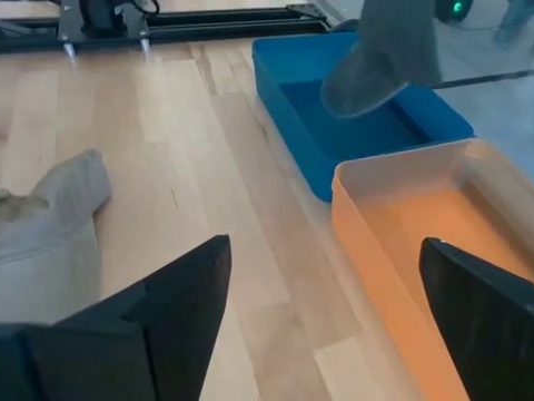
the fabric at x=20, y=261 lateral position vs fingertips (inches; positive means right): -8
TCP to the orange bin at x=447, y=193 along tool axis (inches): 12
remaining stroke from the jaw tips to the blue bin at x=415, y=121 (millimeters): 384
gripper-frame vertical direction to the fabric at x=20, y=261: down
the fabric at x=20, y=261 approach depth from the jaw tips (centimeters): 12
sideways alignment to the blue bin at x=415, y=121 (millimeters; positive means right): +147
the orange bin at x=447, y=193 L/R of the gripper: right
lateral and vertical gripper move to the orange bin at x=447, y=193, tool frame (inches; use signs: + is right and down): +6, +3
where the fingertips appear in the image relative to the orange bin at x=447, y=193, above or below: below
